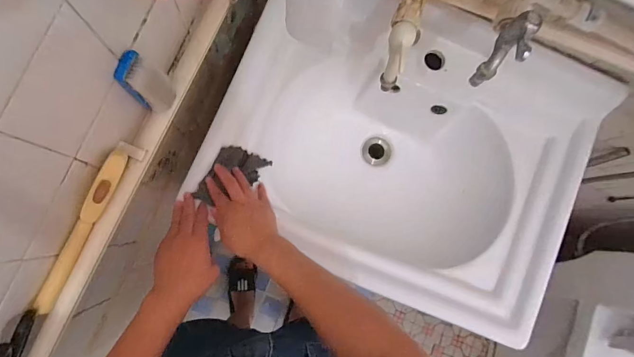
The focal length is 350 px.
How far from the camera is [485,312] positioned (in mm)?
612

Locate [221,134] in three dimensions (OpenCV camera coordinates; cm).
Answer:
(-15.2, -6.9, 54.5)

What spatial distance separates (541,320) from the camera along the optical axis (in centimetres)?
113.9

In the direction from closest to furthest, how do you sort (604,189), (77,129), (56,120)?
(56,120)
(77,129)
(604,189)

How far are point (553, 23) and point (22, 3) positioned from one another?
651 millimetres

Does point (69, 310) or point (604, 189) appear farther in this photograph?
point (604, 189)

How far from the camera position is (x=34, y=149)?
27.8 cm

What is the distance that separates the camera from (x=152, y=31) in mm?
388

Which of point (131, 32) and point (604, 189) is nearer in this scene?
point (131, 32)

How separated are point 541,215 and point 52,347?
736 millimetres

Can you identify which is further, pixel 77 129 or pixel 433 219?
pixel 433 219

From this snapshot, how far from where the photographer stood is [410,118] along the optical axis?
0.695 meters

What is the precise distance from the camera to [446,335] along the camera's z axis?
1.425 m

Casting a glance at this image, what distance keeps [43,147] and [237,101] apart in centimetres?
30.7

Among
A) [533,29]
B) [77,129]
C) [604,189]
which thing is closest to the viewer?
[77,129]

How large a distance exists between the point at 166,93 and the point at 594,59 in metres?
0.653

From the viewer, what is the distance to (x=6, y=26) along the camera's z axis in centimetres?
21.5

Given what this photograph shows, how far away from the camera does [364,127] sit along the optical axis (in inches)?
28.78

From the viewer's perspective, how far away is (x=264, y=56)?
0.570 metres

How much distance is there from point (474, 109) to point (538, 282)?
305mm

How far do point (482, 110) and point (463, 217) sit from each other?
196mm

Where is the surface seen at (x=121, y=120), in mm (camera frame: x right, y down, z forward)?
(-226, -66, 389)

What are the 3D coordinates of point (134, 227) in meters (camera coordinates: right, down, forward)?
(-0.340, 0.091, 0.627)
